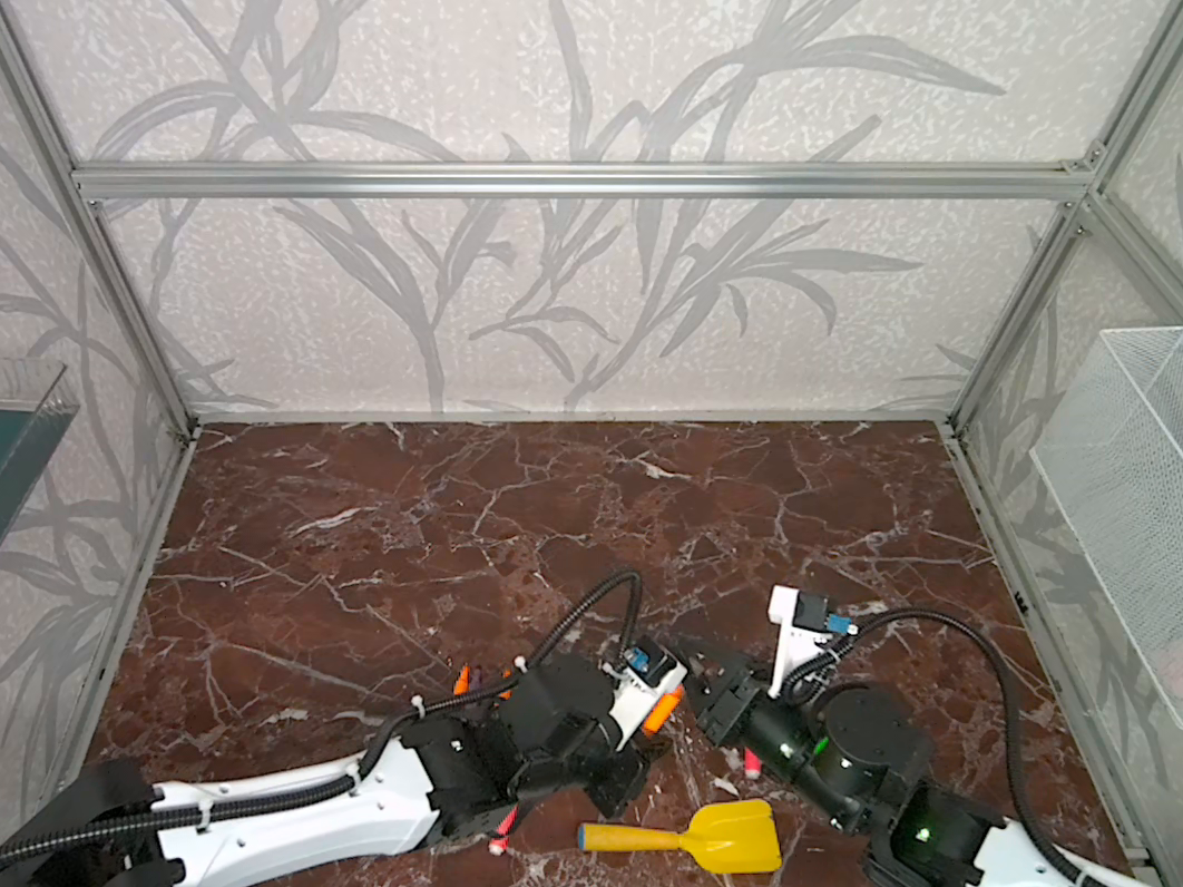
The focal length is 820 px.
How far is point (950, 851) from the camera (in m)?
0.576
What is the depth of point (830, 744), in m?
0.577
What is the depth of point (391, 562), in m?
1.079
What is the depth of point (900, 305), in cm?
114.3
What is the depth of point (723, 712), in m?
0.661
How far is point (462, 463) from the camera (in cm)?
118.8
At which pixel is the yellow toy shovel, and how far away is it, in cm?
(725, 837), 84.0 cm
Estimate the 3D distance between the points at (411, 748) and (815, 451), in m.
0.838
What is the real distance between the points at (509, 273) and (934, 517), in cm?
66.9
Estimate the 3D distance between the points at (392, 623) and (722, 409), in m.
0.614
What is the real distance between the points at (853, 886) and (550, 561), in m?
0.499
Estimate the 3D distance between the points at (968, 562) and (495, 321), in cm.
71.2
